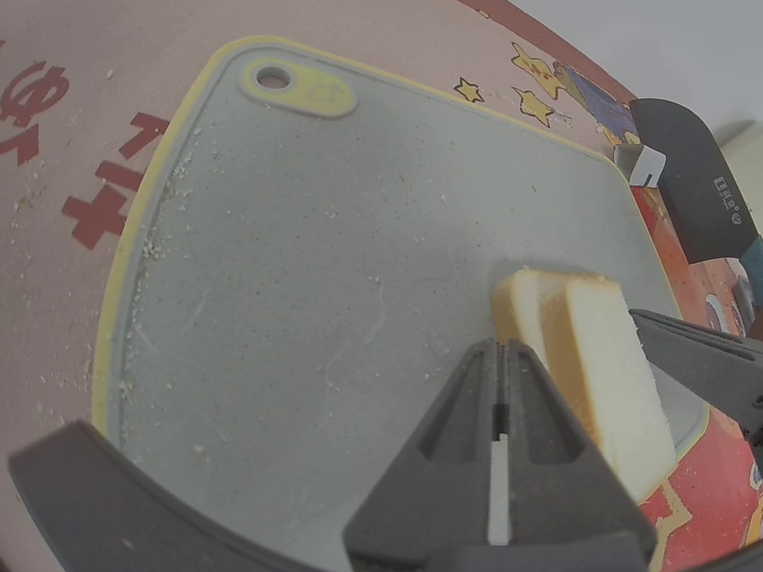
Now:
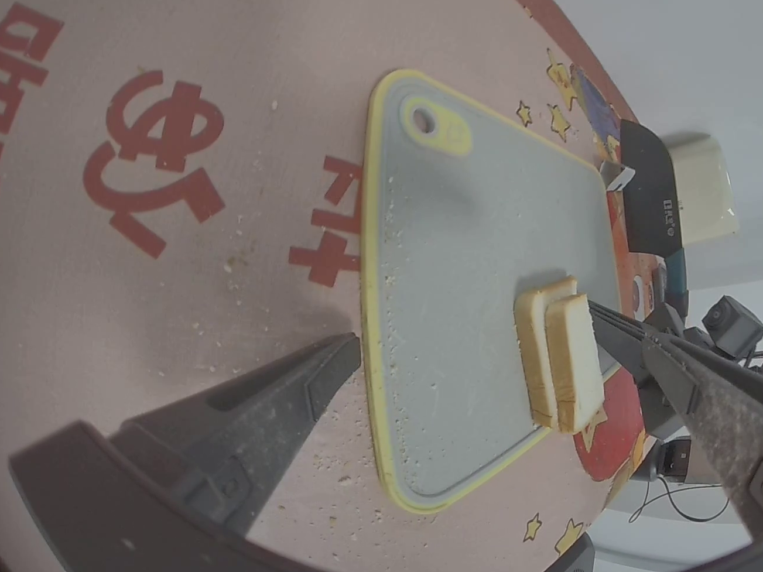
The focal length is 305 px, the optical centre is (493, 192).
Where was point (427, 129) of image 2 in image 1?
[277, 86]
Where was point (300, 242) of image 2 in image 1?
[78, 193]
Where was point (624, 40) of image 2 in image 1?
[617, 33]
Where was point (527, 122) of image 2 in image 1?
[475, 99]
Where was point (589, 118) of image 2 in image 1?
[589, 110]
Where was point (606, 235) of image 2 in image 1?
[641, 238]
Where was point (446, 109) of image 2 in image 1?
[316, 70]
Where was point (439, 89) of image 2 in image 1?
[311, 55]
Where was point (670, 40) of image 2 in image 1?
[667, 18]
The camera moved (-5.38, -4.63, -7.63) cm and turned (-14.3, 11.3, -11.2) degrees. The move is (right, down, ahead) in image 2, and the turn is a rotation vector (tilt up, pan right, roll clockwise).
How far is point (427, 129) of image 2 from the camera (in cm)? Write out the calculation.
Same point in image 1: (277, 86)
Lens distortion: too large to triangulate
Depth ≈ 14.2 cm
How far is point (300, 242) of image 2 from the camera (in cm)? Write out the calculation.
Same point in image 1: (78, 193)
Lens distortion: too large to triangulate
Depth ≈ 8.9 cm
